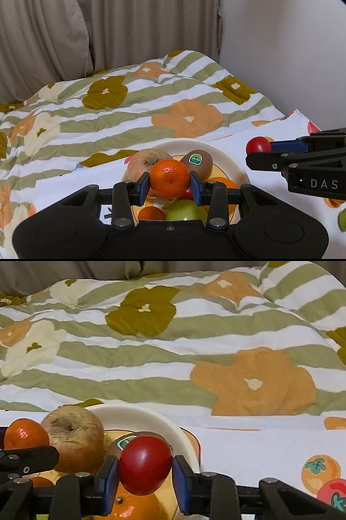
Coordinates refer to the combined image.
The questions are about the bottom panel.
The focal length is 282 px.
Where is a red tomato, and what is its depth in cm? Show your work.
Position in the image: (146, 465)
Edges: (125, 489), (163, 439)
Span in the image = sqrt((163 - 125)^2 + (489 - 439)^2) = 63 px
True span: about 3.4 cm
Depth = focal length * true span / span in the image = 282 * 3.4 / 63 = 15.2 cm
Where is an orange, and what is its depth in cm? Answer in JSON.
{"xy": [131, 516], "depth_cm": 20.7}
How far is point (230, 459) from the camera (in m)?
0.278
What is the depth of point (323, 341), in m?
0.596
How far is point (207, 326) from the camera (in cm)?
73.2
